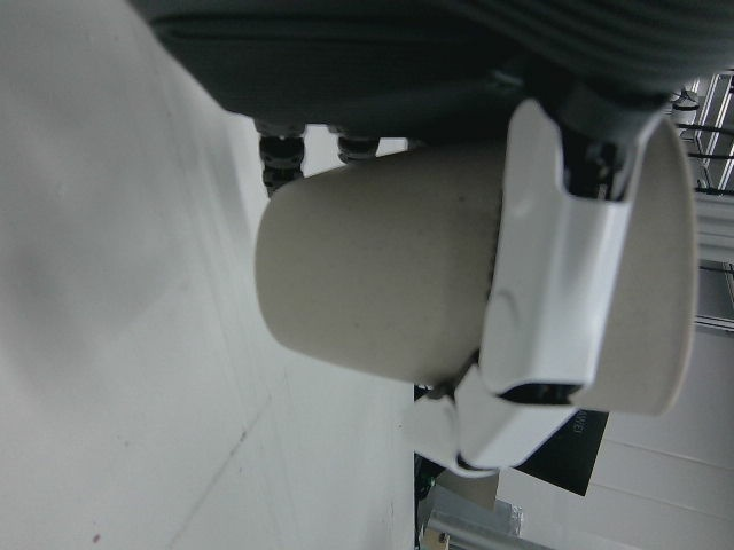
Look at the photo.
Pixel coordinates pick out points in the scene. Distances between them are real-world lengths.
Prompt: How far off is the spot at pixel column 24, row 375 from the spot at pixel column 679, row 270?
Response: 22.1 cm

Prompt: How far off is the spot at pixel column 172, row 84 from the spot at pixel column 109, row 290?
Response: 10.1 cm

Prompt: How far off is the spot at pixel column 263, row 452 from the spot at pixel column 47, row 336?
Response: 23.0 cm

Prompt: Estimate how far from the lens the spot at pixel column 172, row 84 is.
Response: 25.1 cm

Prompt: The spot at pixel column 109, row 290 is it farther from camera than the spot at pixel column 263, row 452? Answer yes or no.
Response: no

